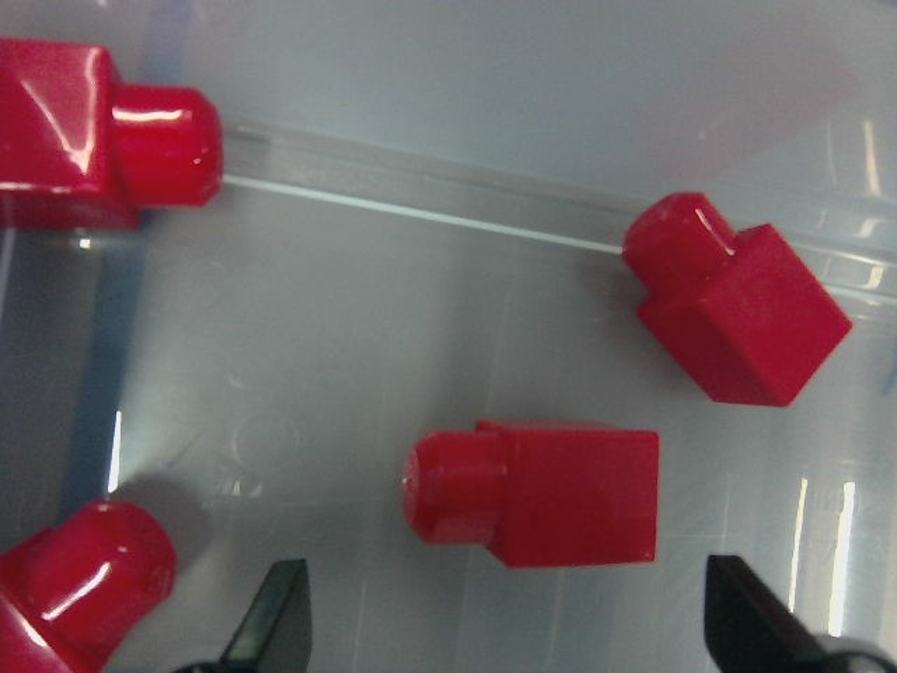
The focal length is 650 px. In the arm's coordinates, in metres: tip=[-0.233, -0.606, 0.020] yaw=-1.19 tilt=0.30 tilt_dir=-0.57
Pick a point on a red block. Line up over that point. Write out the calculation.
Red block: pixel (540, 492)
Spot straight below the gripper: (481, 552)
Error right in the picture ≈ 0.003 m
Error up in the picture ≈ 0.021 m
Picture right, in the arm's axes = (cos(yaw), sin(yaw)) = (cos(-1.19), sin(-1.19)) = (0.372, -0.928)
Picture up, in the arm's axes = (-sin(yaw), cos(yaw)) = (0.928, 0.372)
Move = error right × picture right + error up × picture up = 0.003 × (0.372, -0.928) + 0.021 × (0.928, 0.372) = (0.021, 0.005) m
New position = tip + move = (-0.233, -0.606) + (0.021, 0.005) = (-0.212, -0.601) m
Length of the move = √(0.021² + 0.005²) = 0.022 m
Lined up to begin with (within 0.02 m)? 0.022 ≥ 0.02, so no
